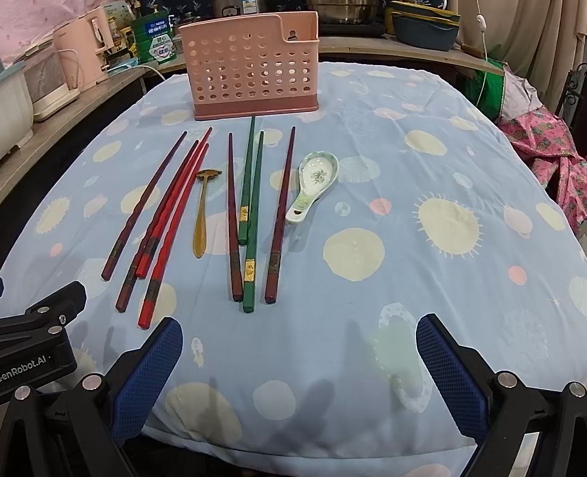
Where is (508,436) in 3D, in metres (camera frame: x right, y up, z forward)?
(0.049, -0.046, 0.041)

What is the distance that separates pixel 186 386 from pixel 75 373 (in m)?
0.098

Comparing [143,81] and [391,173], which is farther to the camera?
[143,81]

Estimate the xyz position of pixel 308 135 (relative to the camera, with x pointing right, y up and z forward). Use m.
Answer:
(0.017, 0.123, 0.332)

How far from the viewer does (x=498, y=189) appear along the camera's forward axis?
0.254 metres

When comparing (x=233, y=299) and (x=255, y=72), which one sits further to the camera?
(x=255, y=72)

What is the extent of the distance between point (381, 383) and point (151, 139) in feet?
1.320

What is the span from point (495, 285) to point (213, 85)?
15.83 inches

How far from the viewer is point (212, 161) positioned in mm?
310

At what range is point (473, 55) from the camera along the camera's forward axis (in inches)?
27.67

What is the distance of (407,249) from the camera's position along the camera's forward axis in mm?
212

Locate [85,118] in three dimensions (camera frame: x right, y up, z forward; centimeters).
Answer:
(-50.7, 29.1, 52.9)

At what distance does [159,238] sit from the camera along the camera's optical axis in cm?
23.4

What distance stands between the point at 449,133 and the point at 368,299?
0.936 ft

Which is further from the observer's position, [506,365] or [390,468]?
[506,365]

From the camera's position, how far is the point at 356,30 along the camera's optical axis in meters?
0.762

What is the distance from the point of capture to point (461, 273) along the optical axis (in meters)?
0.194

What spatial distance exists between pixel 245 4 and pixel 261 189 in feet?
3.076

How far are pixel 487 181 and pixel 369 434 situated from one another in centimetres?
27.6

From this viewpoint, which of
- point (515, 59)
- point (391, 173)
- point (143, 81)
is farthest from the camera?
point (515, 59)

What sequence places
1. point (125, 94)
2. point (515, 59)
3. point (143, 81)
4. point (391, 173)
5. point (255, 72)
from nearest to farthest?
point (391, 173)
point (255, 72)
point (125, 94)
point (143, 81)
point (515, 59)

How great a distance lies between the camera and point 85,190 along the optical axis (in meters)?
0.301

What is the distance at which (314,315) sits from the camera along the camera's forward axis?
0.598ft
